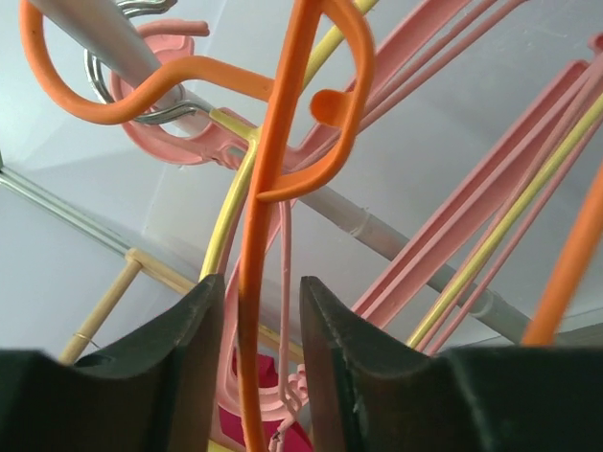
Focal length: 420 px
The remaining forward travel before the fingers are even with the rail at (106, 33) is 69 mm.
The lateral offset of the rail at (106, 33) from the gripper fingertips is 55 mm left.
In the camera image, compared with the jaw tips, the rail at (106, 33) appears higher.
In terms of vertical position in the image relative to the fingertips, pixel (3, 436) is further down.
